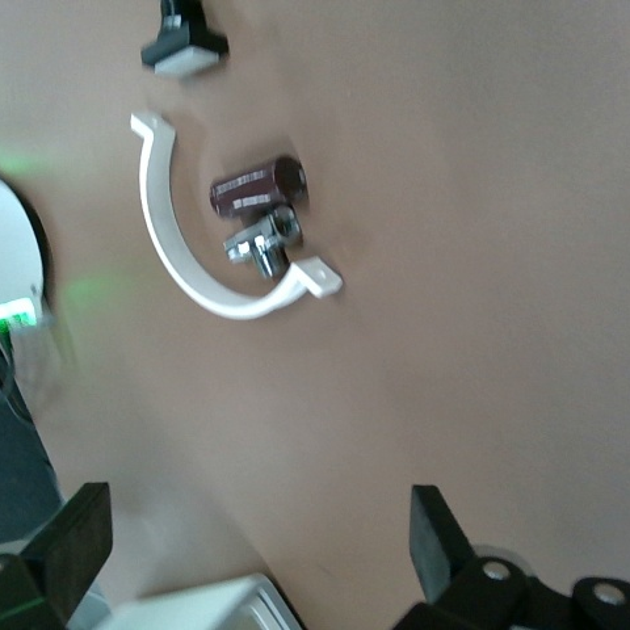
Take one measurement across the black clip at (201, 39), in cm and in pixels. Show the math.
Actual size ≈ 4.5 cm
Edges: (155, 39), (227, 39)
Size in pixels = 227 − 155 = 72 px
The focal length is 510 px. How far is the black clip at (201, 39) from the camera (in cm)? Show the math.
Depth = focal length × actual size / size in pixels = 510 × 4.5 / 72 = 31.9 cm
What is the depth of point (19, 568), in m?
0.108
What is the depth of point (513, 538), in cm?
32.0
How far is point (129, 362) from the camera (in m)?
0.527
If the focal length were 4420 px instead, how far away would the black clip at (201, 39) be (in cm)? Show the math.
Depth = focal length × actual size / size in pixels = 4420 × 4.5 / 72 = 276.2 cm
